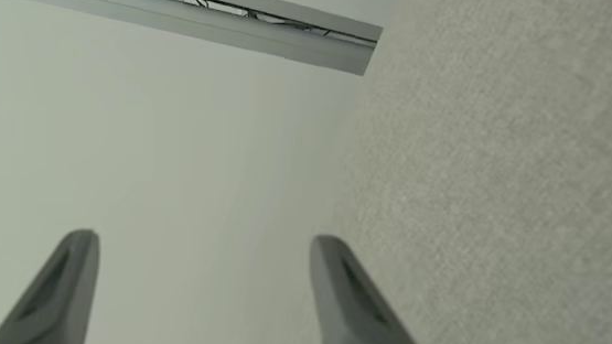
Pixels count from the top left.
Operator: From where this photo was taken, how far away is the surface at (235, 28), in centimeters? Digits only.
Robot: 66.1
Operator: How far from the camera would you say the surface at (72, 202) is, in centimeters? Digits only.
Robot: 74.1
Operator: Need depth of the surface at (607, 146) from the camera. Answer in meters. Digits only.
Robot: 0.177
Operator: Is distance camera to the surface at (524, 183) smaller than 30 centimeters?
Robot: Yes
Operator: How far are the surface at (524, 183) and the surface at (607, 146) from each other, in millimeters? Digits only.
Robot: 33
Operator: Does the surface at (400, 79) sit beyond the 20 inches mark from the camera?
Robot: No
